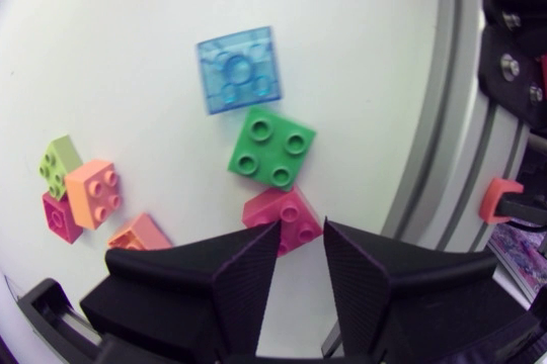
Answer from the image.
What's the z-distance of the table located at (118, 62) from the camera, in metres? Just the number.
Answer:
0.091
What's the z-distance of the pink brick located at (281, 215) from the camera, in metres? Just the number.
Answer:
0.105
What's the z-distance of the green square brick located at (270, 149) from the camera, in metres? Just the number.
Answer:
0.100
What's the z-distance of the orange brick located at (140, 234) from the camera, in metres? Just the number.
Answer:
0.104
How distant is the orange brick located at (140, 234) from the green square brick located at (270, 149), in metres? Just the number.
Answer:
0.091
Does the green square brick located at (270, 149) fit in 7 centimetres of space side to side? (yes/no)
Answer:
yes
